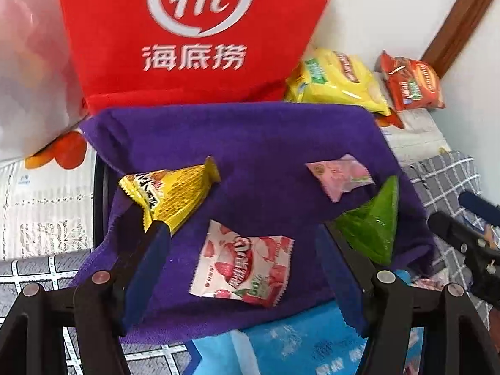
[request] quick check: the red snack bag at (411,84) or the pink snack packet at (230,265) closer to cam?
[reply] the pink snack packet
